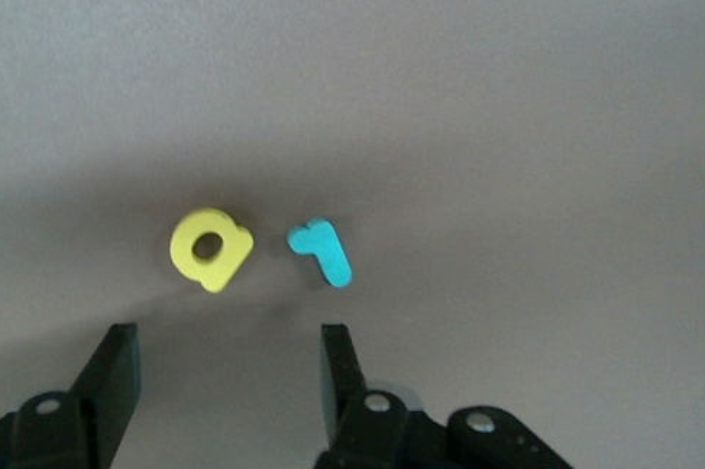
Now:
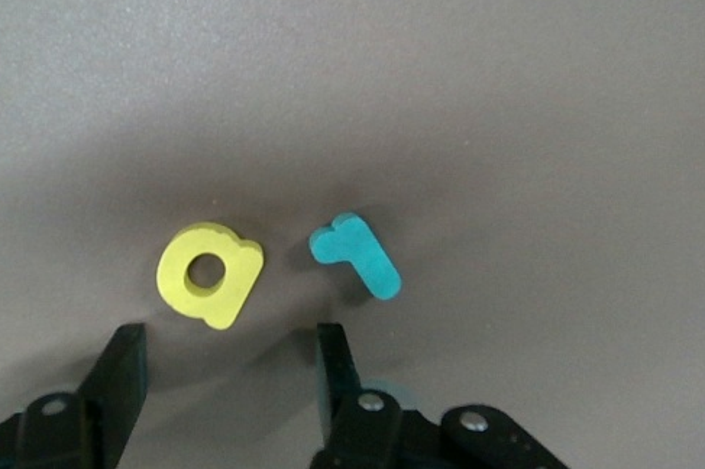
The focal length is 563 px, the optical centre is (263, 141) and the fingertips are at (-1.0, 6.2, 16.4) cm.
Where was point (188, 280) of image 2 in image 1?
[194, 251]
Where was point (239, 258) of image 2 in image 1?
[235, 239]
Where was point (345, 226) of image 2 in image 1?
[317, 228]
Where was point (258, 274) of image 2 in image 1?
[247, 254]
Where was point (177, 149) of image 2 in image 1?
[199, 150]
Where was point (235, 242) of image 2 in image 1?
[234, 227]
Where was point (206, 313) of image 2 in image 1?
[203, 278]
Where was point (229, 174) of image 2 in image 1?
[235, 175]
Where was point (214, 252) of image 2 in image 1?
[217, 232]
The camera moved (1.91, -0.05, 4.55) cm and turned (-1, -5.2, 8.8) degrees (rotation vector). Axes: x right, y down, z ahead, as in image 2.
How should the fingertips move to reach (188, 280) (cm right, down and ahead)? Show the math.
Match in image 1: (194, 251)
Lens distortion: small
Without the rotation = (194, 251) rotated by (1, 5.2, -8.8) degrees = (262, 246)
Shift in x = 262 - 188 = 74 px
Pixels from centre = 262 - 263 = -1 px
Depth = (focal length × move right - pixels from centre × move ahead) / shift = (563 × 1.91 - (-1) × 4.55) / 74 = (1075.33 - (-4.55)) / 74 = 1079.88 / 74 = 14.6 cm
Right of the camera = (x - centre x) × depth / focal length = (188 - 263) × 14.6 / 563 = -1.9 cm
Down from the camera = (y - centre y) × depth / focal length = (280 - 141) × 14.6 / 563 = 3.6 cm
From the fingertips = (right, down, depth) - fingertips = (-1.9, 3.6, 14.6) - (-1.0, 6.2, 16.4) = (-0.9, -2.6, -1.8) cm
Between the fingers? no
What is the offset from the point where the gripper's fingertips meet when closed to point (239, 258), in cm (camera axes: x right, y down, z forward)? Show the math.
Match in image 1: (235, 239)
Lens distortion: small
Without the rotation = (235, 239) rotated by (1, 5.2, -8.8) degrees = (300, 228)
Shift in x = 300 - 239 = 61 px
Pixels from centre = 300 - 263 = 37 px
Depth = (focal length × move right - pixels from centre × move ahead) / shift = (563 × 1.91 - 37 × 4.55) / 61 = (1075.33 - 168.35) / 61 = 906.98 / 61 = 14.9 cm
Right of the camera = (x - centre x) × depth / focal length = (239 - 263) × 14.9 / 563 = -0.6 cm
Down from the camera = (y - centre y) × depth / focal length = (258 - 141) × 14.9 / 563 = 3.1 cm
From the fingertips = (right, down, depth) - fingertips = (-0.6, 3.1, 14.9) - (-1.0, 6.2, 16.4) = (0.4, -3.1, -1.5) cm
Between the fingers? no
